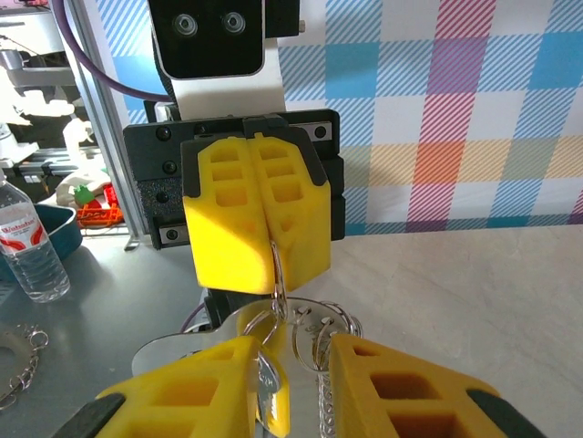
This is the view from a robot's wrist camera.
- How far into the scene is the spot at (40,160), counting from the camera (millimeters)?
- 1074 mm, roughly.
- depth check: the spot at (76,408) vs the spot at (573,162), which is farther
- The spot at (573,162), I'd say.
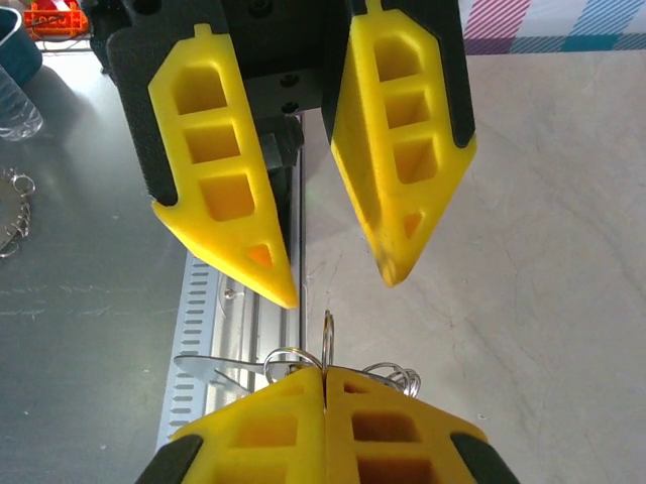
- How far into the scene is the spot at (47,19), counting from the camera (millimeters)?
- 657 mm, roughly.
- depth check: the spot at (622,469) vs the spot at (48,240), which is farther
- The spot at (48,240), I'd say.
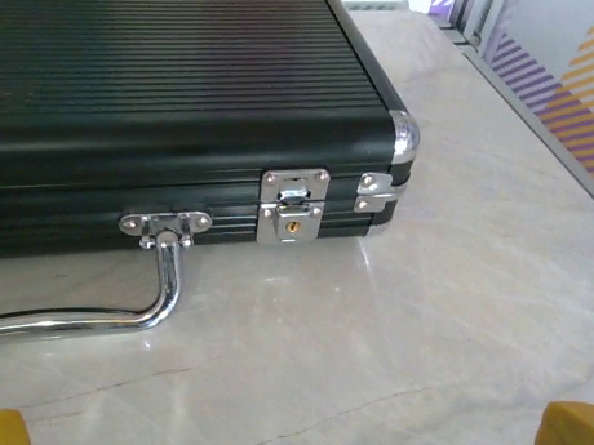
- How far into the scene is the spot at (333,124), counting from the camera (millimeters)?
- 198 mm, roughly.
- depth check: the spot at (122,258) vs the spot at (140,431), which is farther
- The spot at (122,258), I'd say.
